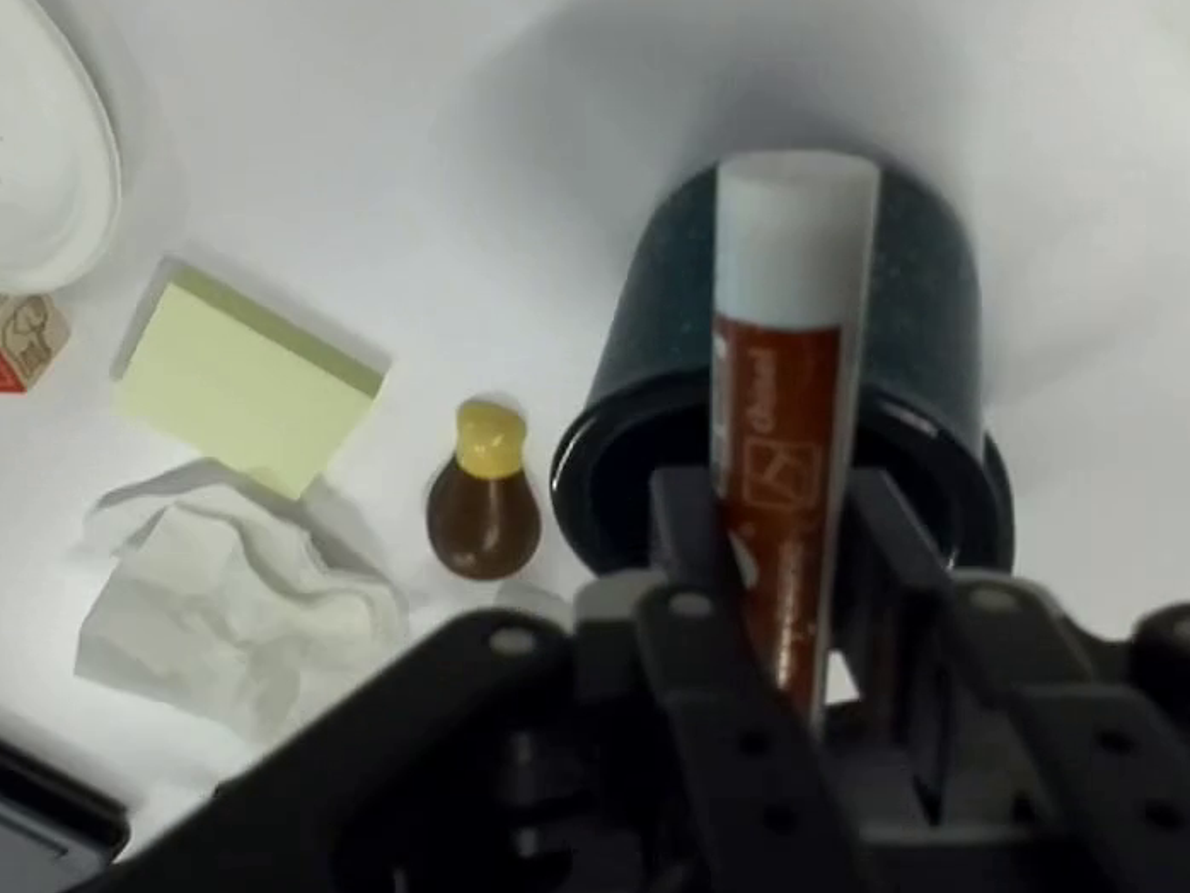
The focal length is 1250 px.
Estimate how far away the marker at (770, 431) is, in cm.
14.9
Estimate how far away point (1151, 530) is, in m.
0.388
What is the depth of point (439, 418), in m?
0.435
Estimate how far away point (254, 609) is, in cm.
52.8
